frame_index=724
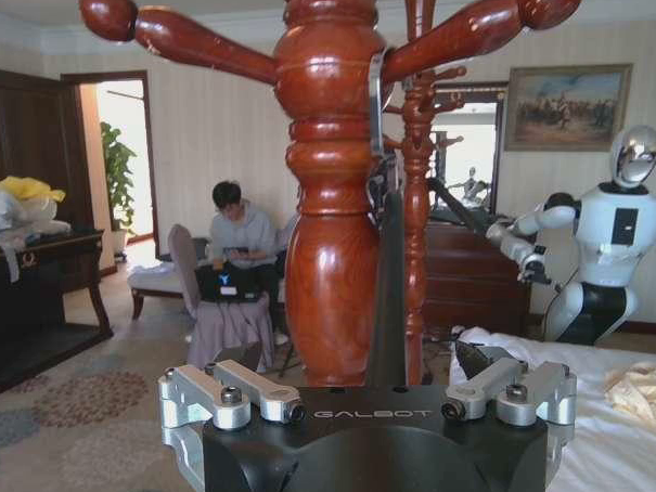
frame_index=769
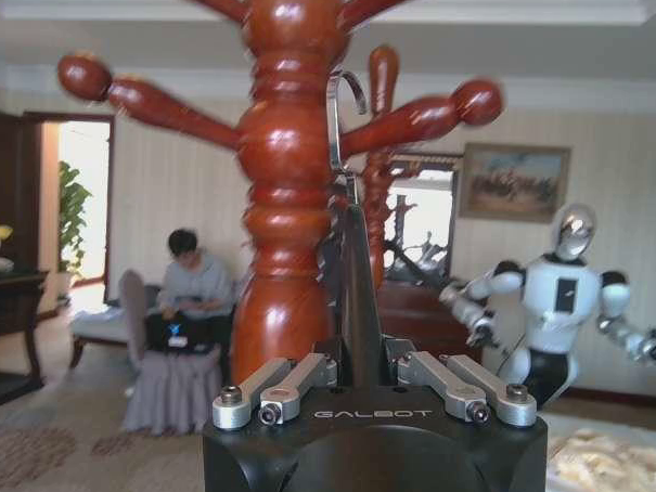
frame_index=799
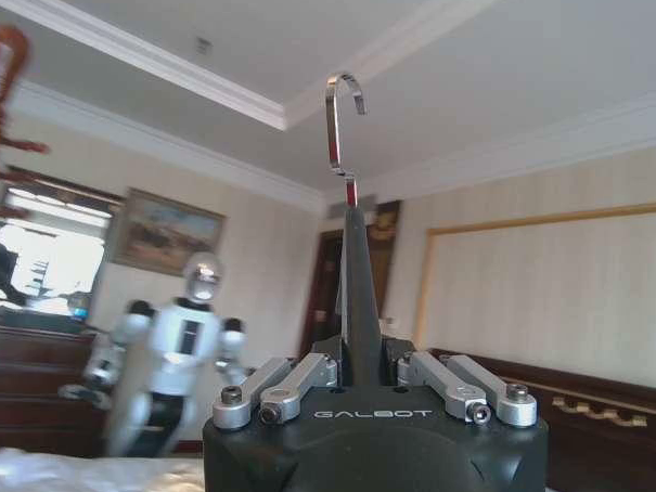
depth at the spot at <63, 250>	311 cm
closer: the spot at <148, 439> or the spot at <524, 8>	The spot at <524, 8>
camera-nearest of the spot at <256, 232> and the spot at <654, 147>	The spot at <654, 147>
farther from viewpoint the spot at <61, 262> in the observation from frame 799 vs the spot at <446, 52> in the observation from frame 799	The spot at <61, 262> in the observation from frame 799
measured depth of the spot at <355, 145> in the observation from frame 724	30 cm
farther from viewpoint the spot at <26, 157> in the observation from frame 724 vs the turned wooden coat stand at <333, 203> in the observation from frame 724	The spot at <26, 157> in the observation from frame 724
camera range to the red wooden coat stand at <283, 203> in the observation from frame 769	32 cm
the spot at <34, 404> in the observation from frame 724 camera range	232 cm
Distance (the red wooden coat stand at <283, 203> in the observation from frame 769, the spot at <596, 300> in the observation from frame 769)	179 cm
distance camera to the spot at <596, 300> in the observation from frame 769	169 cm
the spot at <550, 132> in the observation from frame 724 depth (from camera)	319 cm
